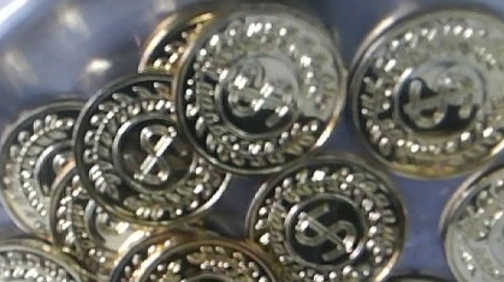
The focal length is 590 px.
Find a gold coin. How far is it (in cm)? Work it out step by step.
Position in the image: (443, 85)
Edge pixels: (443, 6), (443, 177)
Apparent size = 177 − 6 = 171 px
Actual size ≈ 3.2 cm
Depth = focal length × actual size ÷ apparent size = 590 × 3.2 ÷ 171 = 11.0 cm
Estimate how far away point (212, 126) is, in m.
0.115
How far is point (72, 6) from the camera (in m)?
0.114
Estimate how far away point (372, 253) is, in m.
0.125
